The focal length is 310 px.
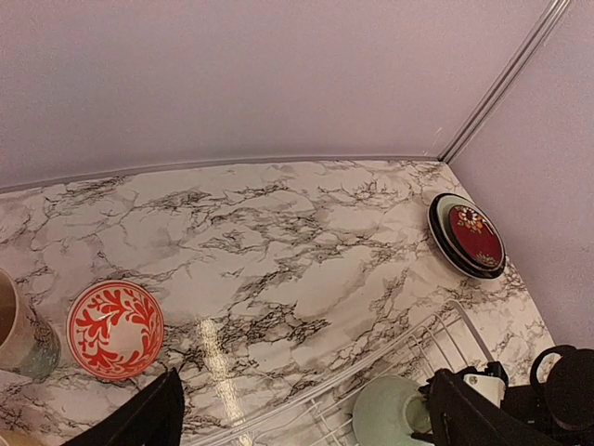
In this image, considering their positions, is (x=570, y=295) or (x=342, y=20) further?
(x=570, y=295)

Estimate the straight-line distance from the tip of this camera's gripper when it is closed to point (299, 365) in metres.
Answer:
0.318

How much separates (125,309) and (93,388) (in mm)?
109

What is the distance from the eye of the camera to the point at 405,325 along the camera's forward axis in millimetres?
472

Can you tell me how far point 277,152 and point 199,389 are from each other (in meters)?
0.456

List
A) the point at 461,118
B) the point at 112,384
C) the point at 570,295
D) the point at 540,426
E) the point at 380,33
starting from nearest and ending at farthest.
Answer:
the point at 540,426 → the point at 112,384 → the point at 380,33 → the point at 570,295 → the point at 461,118

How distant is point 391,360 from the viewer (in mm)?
428

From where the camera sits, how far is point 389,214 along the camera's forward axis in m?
0.614

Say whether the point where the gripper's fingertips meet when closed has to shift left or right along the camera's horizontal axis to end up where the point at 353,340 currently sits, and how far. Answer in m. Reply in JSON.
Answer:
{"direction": "right", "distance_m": 0.072}

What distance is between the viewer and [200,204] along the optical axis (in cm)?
48.2

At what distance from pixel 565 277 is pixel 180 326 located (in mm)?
819

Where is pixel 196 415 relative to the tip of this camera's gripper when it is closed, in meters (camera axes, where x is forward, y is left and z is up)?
(0.214, 0.125, -0.164)

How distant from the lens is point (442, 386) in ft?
0.276

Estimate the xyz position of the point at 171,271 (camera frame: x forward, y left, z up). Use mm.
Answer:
(404, 181, -58)

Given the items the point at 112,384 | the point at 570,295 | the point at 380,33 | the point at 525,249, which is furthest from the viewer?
the point at 525,249

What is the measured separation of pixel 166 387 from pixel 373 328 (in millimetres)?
411

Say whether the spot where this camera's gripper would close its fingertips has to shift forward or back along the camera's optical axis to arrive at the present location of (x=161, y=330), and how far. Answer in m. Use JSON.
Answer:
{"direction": "forward", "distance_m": 0.208}

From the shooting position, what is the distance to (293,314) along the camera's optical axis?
42.6 centimetres

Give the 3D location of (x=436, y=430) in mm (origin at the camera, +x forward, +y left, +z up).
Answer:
(83, -44, -67)

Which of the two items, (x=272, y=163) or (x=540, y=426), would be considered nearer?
(x=540, y=426)

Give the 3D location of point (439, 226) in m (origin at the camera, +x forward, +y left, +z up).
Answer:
(0.578, -0.269, 0.006)

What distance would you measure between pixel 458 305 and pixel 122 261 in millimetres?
572

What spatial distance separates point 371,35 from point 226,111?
276mm

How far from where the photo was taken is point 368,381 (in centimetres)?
39.8

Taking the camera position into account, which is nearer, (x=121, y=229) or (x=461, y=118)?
(x=121, y=229)

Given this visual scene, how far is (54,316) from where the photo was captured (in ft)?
1.003

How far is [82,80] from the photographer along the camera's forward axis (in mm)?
326
